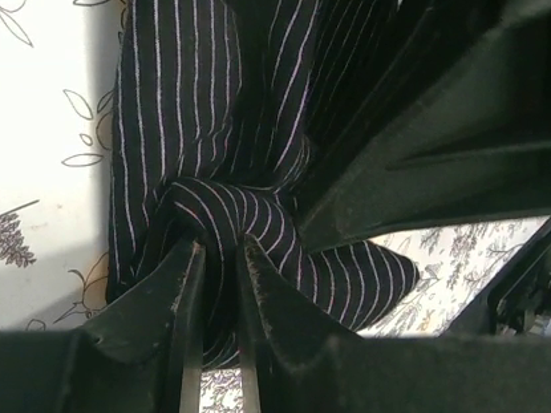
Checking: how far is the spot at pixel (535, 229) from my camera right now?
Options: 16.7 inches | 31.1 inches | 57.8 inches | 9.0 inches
16.7 inches
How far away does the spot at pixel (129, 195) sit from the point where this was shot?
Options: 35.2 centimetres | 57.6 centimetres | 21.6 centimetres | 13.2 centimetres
13.2 centimetres
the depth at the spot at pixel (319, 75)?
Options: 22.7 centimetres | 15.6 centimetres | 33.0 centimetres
15.6 centimetres
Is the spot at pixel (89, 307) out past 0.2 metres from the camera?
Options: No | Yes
No
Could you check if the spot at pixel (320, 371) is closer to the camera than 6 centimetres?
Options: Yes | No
Yes
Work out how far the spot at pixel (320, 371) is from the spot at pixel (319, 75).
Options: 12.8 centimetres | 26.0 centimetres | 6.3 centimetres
12.8 centimetres
